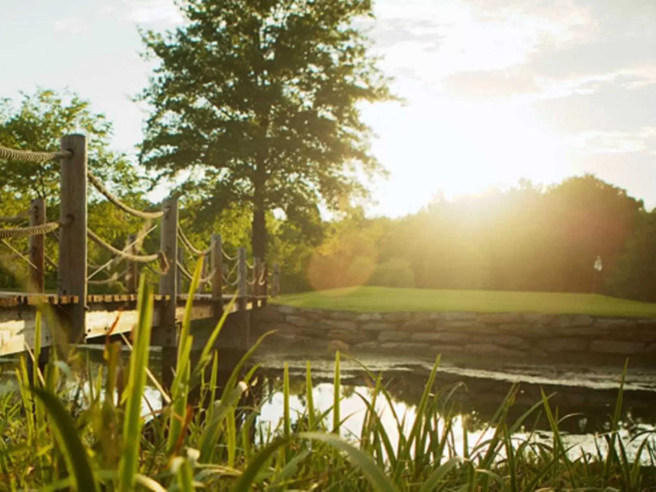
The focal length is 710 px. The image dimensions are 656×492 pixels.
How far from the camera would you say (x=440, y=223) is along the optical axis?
39097mm

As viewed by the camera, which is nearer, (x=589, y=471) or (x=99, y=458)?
(x=99, y=458)

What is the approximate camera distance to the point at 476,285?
108 feet

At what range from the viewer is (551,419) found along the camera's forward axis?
2.24 meters

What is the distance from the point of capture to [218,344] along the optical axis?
14.4 m

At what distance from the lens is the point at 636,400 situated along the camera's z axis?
1005cm

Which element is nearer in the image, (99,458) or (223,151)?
(99,458)

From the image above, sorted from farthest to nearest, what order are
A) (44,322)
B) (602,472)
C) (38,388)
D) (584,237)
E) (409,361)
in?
(584,237), (409,361), (44,322), (602,472), (38,388)

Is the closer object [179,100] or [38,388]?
[38,388]

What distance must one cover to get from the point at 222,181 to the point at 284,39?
177 inches

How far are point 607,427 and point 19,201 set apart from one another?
19257 mm

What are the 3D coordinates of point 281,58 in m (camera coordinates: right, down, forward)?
(-1.34, -5.43, 20.49)

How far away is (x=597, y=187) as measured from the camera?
112 feet

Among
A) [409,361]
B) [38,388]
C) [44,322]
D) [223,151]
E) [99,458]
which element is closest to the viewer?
[38,388]

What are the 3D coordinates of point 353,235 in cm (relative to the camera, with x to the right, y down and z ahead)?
(125, -51, 3564)

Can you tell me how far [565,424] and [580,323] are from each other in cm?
716

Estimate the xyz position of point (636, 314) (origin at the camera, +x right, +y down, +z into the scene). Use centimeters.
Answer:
(638, 142, 1514)

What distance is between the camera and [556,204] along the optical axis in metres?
34.0

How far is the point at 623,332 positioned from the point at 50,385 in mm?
14860

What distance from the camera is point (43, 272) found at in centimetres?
641

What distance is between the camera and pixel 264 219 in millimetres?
20800

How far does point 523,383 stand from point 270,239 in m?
15.2

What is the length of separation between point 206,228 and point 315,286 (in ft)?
32.1
